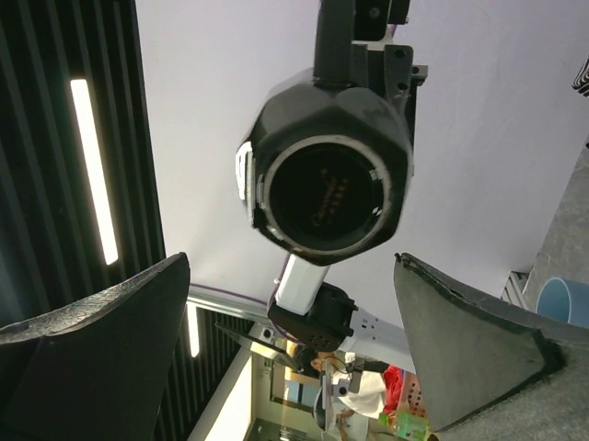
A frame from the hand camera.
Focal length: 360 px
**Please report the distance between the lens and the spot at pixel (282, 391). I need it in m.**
That's 3.643 metres.

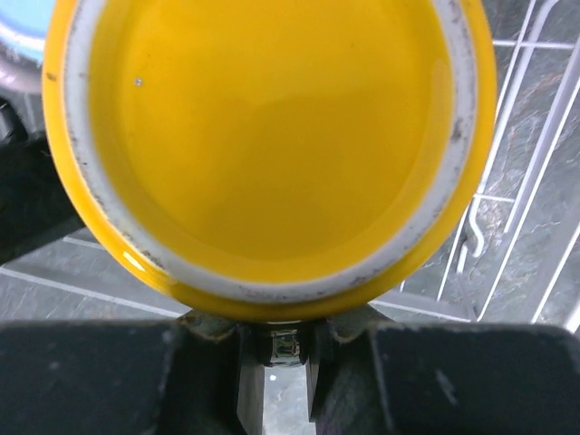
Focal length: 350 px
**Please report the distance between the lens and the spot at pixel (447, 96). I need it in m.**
That's 0.067 metres.

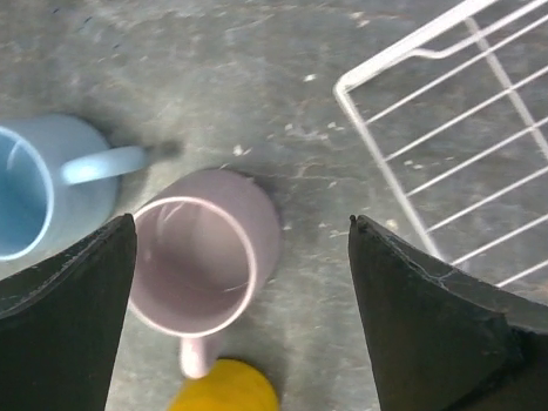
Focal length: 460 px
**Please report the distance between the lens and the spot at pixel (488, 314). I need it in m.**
That's 0.078 metres.

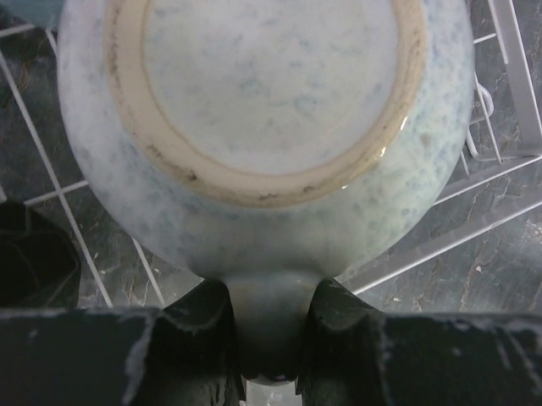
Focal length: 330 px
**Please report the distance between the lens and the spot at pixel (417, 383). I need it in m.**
That's 0.034 metres.

